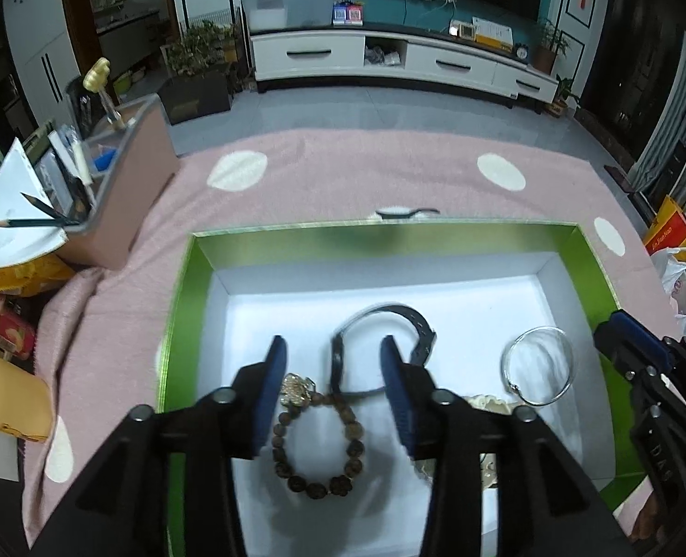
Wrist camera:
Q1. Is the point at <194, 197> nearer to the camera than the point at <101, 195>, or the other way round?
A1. The point at <101, 195>.

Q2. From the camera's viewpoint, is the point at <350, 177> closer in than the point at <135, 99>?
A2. Yes.

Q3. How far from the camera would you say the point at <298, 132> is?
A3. 31.4 cm.

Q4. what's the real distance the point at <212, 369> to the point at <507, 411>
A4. 18.7 cm.

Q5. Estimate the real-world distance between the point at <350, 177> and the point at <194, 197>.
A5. 16.5 cm.

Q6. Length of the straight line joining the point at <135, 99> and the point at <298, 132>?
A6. 243.5 cm.

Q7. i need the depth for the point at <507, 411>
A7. 14.5 cm.

